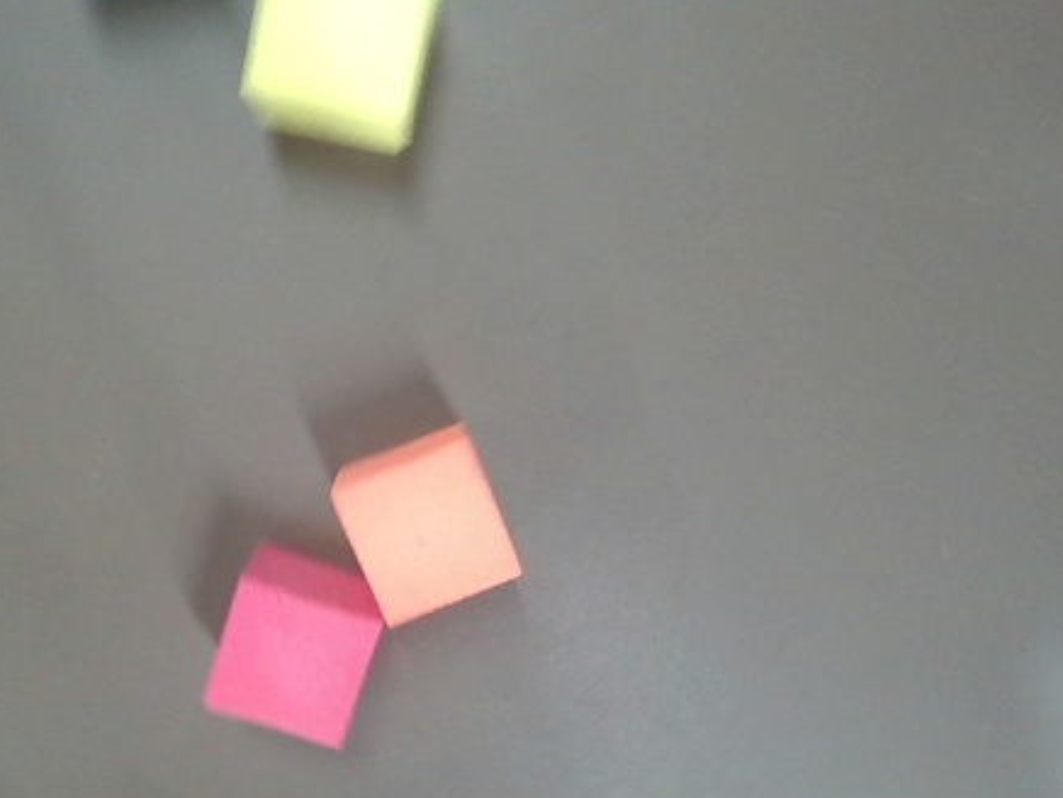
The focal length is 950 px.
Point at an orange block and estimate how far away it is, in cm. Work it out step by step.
Location: (417, 504)
Edges: (355, 552), (493, 497)
Size in pixels = √((493 − 355)² + (552 − 497)²) = 149 px
Physical size ≈ 6.0 cm
Depth = focal length × physical size ÷ size in pixels = 950 × 6.0 ÷ 149 = 38.3 cm
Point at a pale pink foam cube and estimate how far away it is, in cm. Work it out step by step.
Location: (302, 626)
Edges: (270, 728), (324, 563)
Size in pixels = √((324 − 270)² + (728 − 563)²) = 174 px
Physical size ≈ 7.7 cm
Depth = focal length × physical size ÷ size in pixels = 950 × 7.7 ÷ 174 = 42.0 cm
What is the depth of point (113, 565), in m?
0.446
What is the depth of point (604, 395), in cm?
43.2
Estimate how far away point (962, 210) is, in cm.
41.7
